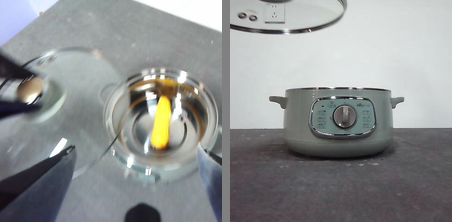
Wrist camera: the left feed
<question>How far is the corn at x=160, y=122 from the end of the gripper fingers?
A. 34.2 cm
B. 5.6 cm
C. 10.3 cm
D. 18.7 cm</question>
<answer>A</answer>
